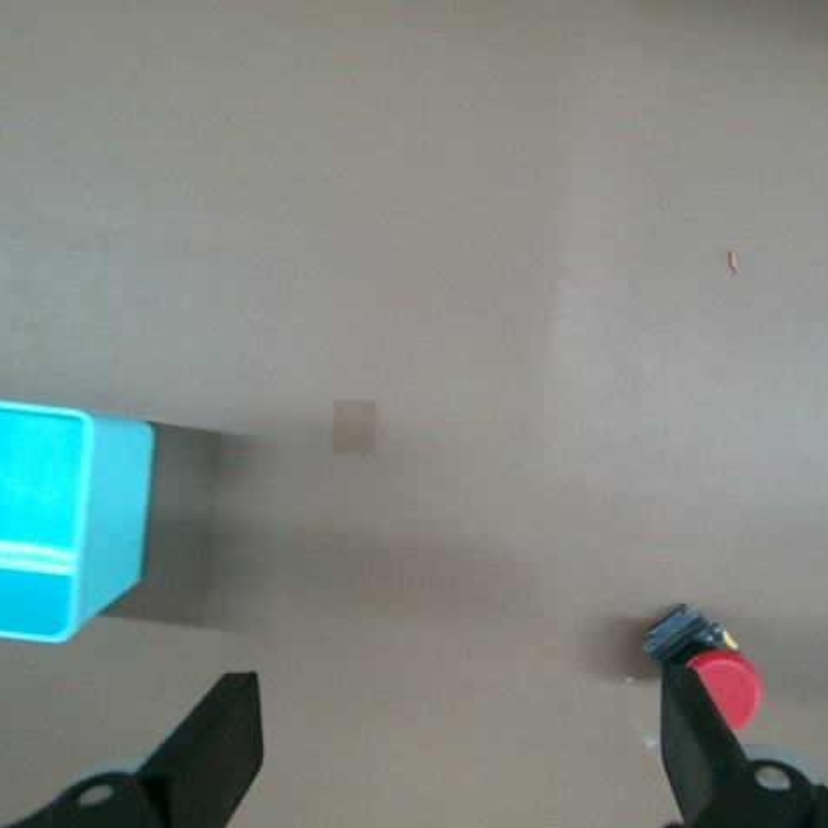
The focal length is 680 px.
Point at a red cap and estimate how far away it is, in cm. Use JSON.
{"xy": [730, 676], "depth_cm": 31.2}
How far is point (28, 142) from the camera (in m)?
0.37
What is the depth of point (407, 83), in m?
0.38
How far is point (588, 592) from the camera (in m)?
0.39
